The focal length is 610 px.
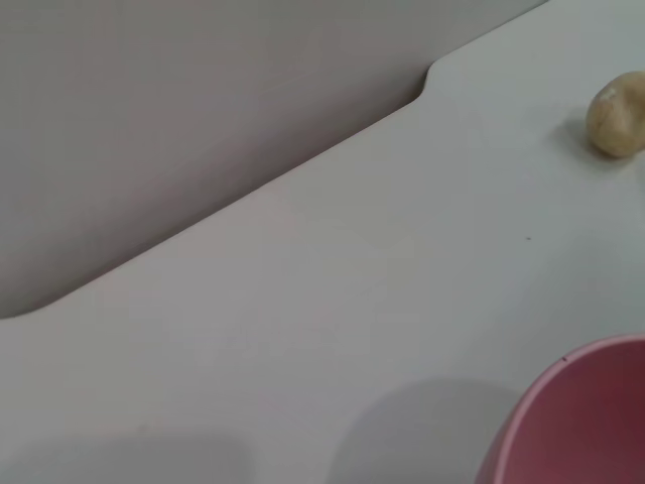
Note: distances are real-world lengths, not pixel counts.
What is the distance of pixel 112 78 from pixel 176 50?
37 mm

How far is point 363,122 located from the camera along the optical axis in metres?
0.485

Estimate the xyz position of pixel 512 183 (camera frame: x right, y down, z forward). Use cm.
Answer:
(13.5, -4.2, 42.2)

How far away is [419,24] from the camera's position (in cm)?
45.6

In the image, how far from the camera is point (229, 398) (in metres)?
0.302

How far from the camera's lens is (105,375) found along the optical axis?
0.303 m

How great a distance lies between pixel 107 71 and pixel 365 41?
0.195 meters

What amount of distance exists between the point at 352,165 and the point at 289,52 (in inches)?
3.44

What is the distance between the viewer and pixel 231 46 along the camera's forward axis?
33.4cm

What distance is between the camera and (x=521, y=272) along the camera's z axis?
1.220 feet

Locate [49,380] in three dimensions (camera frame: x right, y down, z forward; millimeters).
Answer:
(-128, 66, 298)

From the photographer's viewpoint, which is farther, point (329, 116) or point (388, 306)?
point (329, 116)

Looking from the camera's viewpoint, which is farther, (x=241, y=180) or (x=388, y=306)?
(x=241, y=180)

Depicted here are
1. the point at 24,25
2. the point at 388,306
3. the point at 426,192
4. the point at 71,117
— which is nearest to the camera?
the point at 24,25

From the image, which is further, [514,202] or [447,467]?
[514,202]

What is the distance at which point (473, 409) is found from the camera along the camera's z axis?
12.25 inches

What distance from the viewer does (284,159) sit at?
0.438 metres

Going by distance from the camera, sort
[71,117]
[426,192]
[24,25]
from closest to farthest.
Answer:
1. [24,25]
2. [71,117]
3. [426,192]

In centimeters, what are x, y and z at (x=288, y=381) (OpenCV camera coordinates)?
(-1.4, 6.9, 31.1)

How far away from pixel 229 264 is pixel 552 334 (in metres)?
0.187

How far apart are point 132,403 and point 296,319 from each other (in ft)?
0.307

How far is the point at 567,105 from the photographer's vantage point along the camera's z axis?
1.594 ft

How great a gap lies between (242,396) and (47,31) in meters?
0.185
